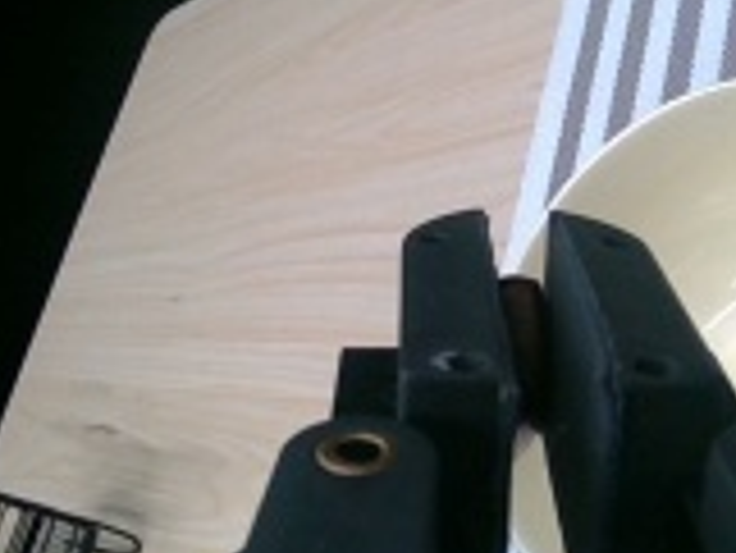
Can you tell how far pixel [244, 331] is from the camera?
about 20.0 inches
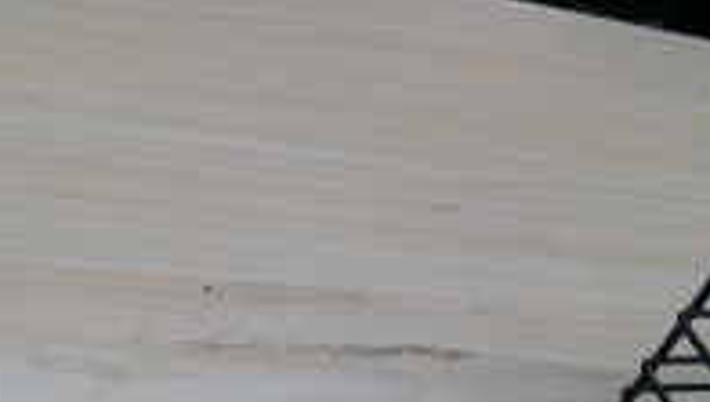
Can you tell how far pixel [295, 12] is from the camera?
about 17.6 inches
